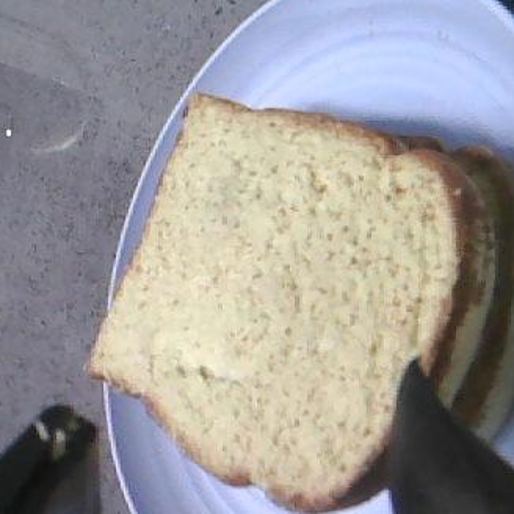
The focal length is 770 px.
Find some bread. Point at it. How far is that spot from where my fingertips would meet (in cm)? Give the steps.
Where the fingertips would meet: pixel (242, 457), depth ≈ 11.7 cm
Bread: pixel (290, 311), depth ≈ 22.3 cm
Forward = object depth - fingertip depth = 22.3 - 11.7 = 10.6 cm
Right of the fingertips ≈ 1.7 cm
Down from the fingertips ≈ -1.3 cm
Distance = sqrt(forward^2 + right^2 + down^2) = sqrt(10.6^2 + 1.7^2 + (-1.3)^2) = 10.8 cm
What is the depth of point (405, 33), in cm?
27.0
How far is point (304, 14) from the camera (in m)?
0.30
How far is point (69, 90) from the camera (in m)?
0.53
